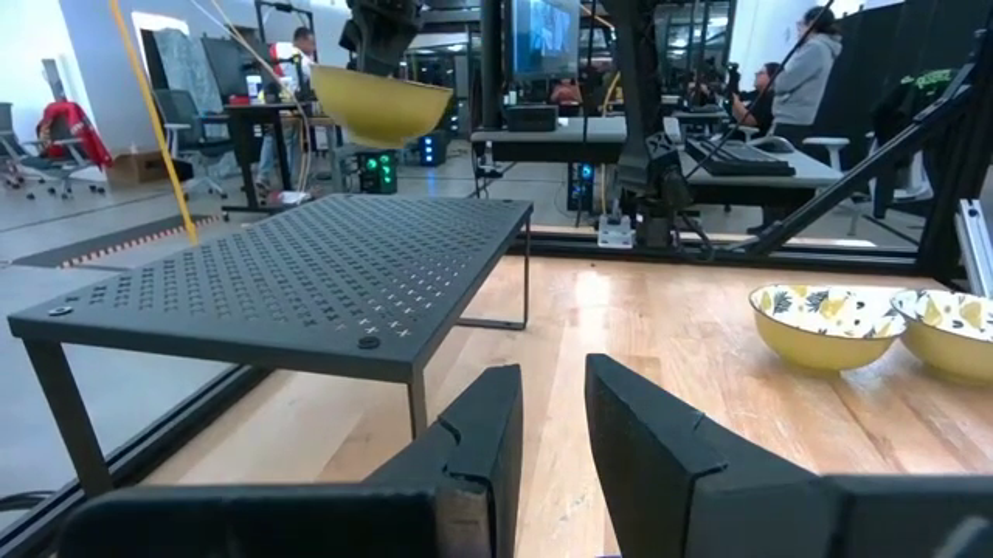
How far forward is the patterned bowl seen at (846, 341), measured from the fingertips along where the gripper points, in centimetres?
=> About 26.5 cm along the axis.
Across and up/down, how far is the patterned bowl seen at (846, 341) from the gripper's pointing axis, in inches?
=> The gripper should go 10.5 in right and 4.9 in down.
